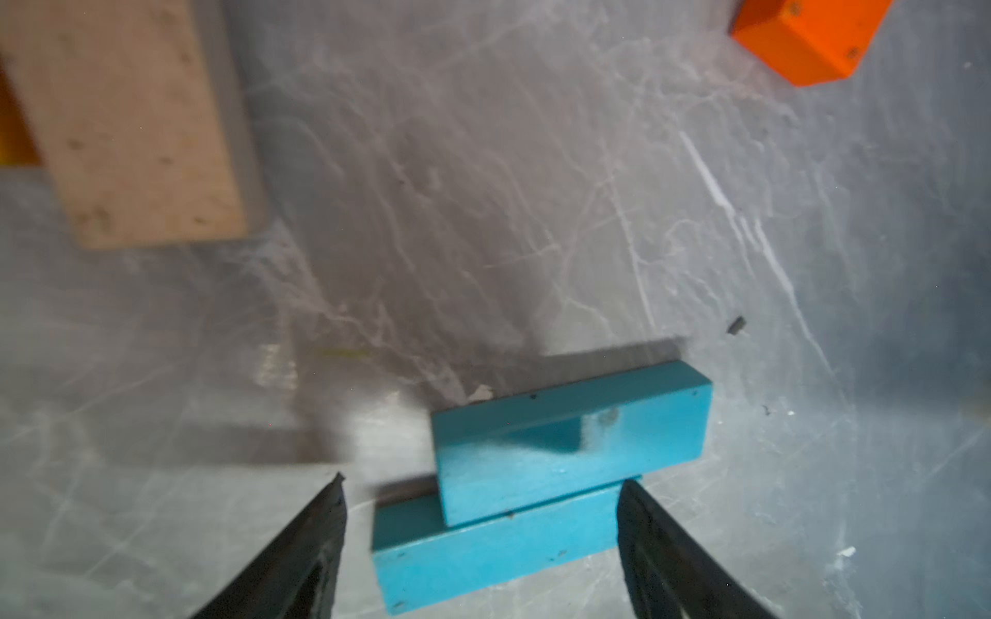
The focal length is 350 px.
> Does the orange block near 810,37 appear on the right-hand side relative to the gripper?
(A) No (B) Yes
B
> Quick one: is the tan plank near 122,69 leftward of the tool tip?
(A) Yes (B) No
A
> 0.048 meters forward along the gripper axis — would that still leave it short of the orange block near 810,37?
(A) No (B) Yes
A
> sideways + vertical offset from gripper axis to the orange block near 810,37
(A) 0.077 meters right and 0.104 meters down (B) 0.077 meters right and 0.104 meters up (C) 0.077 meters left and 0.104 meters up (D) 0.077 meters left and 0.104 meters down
B
